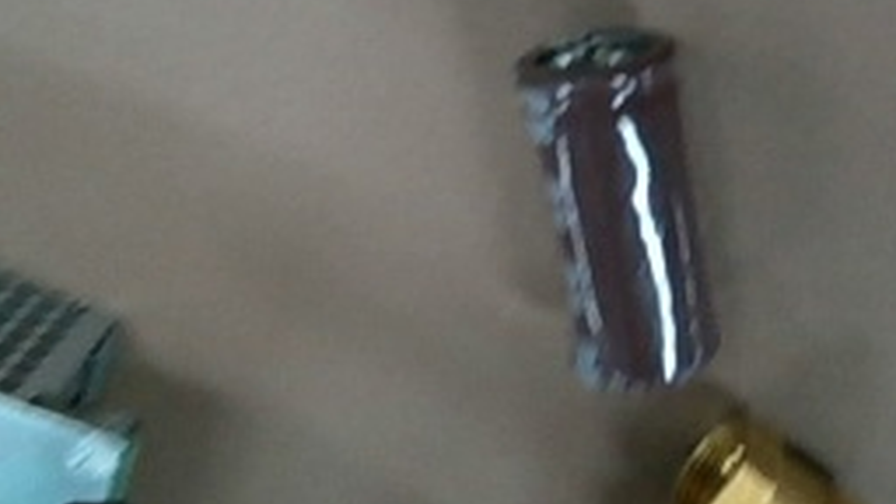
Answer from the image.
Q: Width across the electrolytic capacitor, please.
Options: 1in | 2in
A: 1in
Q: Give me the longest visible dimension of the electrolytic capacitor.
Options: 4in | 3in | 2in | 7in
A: 3in
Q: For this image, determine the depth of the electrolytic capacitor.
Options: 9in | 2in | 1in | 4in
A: 9in
